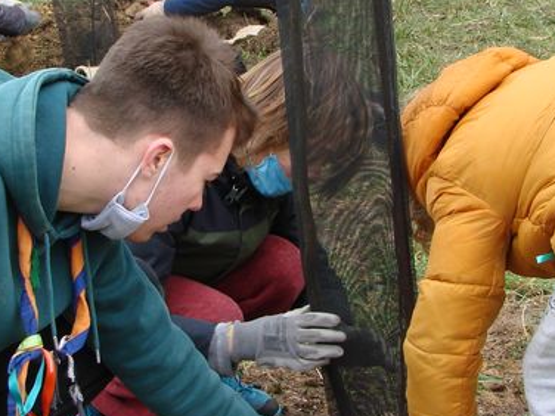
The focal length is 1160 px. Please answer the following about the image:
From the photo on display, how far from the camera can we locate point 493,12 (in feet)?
20.0

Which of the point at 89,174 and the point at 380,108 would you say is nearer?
the point at 89,174

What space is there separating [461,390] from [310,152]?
1.68ft

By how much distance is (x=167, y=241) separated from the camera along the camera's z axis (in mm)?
2512

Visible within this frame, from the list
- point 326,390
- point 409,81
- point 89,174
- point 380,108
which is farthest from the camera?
point 409,81

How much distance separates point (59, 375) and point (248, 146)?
60cm

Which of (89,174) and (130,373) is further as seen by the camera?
(130,373)

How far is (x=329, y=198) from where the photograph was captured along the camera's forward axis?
222cm

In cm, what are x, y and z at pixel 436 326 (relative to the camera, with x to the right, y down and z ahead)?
(27, 20, 198)

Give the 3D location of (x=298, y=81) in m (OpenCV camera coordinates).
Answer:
(0.04, -0.23, 2.12)

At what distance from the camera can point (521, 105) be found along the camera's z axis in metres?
1.93

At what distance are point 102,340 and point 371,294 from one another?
537 mm

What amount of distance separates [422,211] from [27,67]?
4.28 metres

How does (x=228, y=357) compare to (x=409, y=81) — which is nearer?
(x=228, y=357)

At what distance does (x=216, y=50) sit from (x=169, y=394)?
0.68 meters

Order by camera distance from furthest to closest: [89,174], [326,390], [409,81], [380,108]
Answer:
[409,81]
[326,390]
[380,108]
[89,174]

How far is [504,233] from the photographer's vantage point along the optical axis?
76.8 inches

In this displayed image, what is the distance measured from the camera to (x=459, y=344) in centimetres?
199

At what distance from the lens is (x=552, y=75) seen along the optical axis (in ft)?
6.41

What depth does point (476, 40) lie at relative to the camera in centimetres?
560

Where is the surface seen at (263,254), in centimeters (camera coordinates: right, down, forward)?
(-3, 11, 284)

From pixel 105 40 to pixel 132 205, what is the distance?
3.85 meters

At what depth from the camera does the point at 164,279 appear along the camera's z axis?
2562 millimetres
